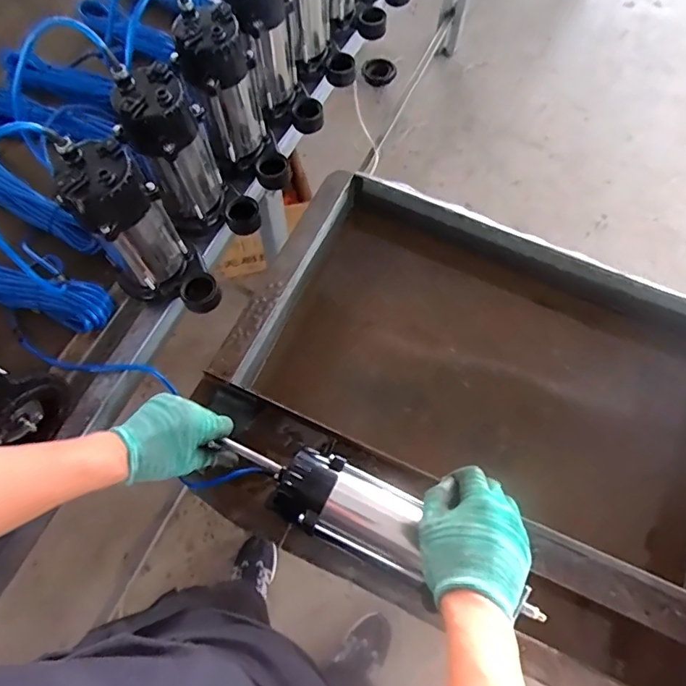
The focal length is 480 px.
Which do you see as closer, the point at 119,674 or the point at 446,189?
the point at 119,674

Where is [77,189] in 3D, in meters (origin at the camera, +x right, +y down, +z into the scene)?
(-0.299, -0.173, 0.542)

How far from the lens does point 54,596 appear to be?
131.0 cm

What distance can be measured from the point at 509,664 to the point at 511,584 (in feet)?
0.228

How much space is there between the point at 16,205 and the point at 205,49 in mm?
364

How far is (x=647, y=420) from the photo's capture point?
33.49 inches

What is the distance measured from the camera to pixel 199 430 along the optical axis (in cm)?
57.4

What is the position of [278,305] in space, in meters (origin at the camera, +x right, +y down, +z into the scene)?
(-0.101, -0.059, 0.753)

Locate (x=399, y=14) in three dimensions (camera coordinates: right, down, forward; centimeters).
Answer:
(25.6, -149.8, 216.8)

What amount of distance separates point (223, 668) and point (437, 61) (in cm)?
234.3

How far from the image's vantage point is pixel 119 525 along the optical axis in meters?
1.381

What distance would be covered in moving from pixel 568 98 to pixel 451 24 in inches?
22.81

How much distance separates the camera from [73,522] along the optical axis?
4.357ft

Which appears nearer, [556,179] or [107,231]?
[107,231]

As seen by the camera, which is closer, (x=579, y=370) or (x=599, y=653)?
(x=599, y=653)

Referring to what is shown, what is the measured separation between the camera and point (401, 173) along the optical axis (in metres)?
1.819

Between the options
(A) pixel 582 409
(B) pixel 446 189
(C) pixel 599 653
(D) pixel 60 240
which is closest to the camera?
(C) pixel 599 653

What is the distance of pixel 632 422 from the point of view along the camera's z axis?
0.864 meters

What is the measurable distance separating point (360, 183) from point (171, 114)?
37.4 centimetres

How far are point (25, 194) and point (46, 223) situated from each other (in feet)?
0.230

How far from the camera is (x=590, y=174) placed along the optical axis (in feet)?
6.377

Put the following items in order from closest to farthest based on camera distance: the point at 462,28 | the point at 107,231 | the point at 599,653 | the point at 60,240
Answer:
the point at 107,231 → the point at 599,653 → the point at 60,240 → the point at 462,28

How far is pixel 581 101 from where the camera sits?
1.973 metres
